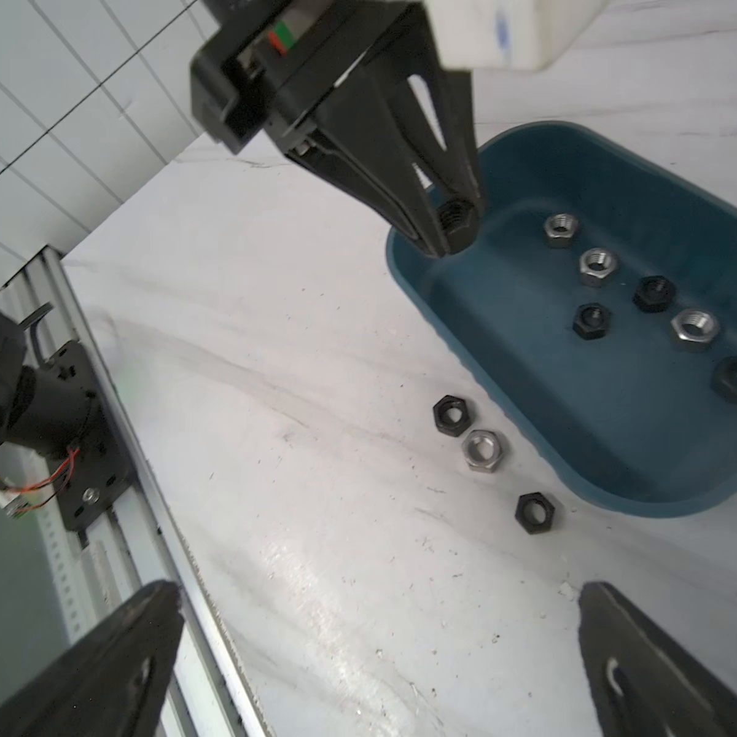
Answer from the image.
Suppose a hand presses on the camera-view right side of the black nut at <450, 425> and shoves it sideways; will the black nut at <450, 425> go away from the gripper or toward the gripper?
Toward the gripper
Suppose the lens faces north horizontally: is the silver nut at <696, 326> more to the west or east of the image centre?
East
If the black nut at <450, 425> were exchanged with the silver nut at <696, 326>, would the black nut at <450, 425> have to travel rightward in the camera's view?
Yes
